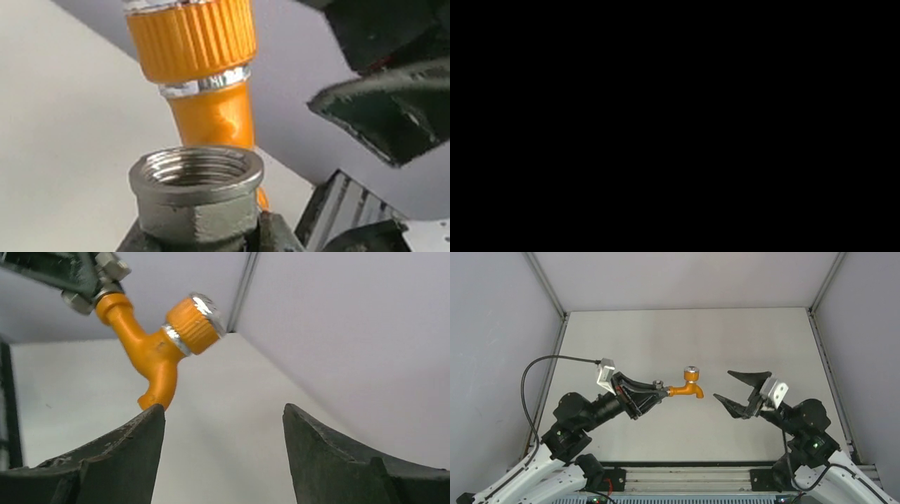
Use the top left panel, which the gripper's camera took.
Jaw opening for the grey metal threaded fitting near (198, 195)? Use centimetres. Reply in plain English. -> The true width of the grey metal threaded fitting near (198, 195) is 2.2 cm.
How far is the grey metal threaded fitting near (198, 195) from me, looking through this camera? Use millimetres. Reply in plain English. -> The grey metal threaded fitting near (198, 195) lies at roughly 116 mm from the camera.
